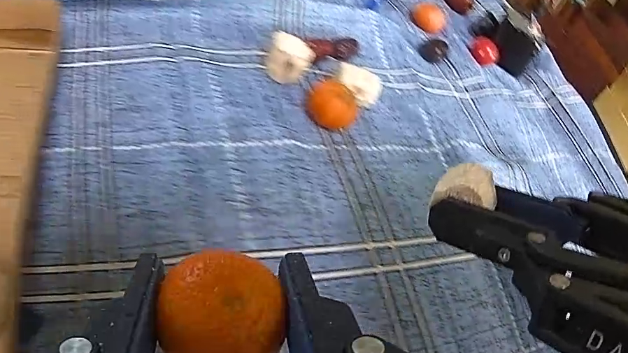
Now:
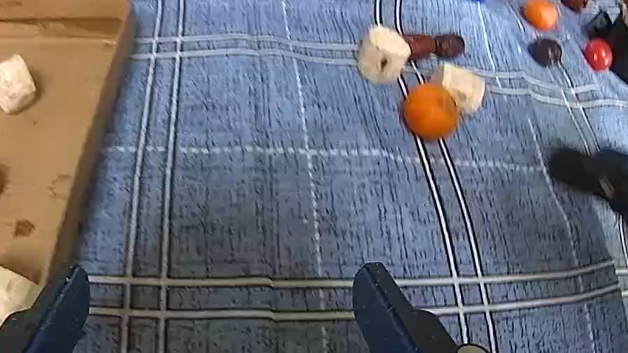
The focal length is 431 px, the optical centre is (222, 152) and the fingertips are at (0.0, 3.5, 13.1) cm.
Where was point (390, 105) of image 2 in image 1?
[295, 101]
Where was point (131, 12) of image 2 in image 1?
[59, 24]
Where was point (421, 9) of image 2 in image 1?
[319, 17]
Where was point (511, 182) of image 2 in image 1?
[409, 162]
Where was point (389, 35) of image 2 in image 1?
[292, 40]
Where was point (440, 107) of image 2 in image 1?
[341, 102]
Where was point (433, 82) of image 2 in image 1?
[334, 81]
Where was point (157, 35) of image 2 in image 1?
[80, 45]
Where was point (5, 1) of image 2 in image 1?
out of view
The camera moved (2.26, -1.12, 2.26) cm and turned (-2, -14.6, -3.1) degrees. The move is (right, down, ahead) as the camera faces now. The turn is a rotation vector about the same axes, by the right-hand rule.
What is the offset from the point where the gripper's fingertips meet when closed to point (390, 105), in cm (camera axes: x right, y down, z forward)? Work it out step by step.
Match in image 1: (295, 101)
Lens distortion: too large to triangulate
Depth by eye ≈ 24.2 cm
Right of the camera ≈ 10.0 cm
Down from the camera ≈ -2.8 cm
Offset = (right, down, depth) − fingertips = (10.0, -2.8, 24.2) − (0.0, 3.5, 13.1) = (10.0, -6.3, 11.1) cm
Between the fingers? no
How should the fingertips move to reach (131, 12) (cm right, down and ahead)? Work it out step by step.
Match in image 1: (59, 24)
Lens distortion: too large to triangulate
Depth by eye ≈ 23.5 cm
Right of the camera ≈ -5.2 cm
Down from the camera ≈ -8.1 cm
Offset = (right, down, depth) − fingertips = (-5.2, -8.1, 23.5) − (0.0, 3.5, 13.1) = (-5.2, -11.6, 10.4) cm
Between the fingers? no
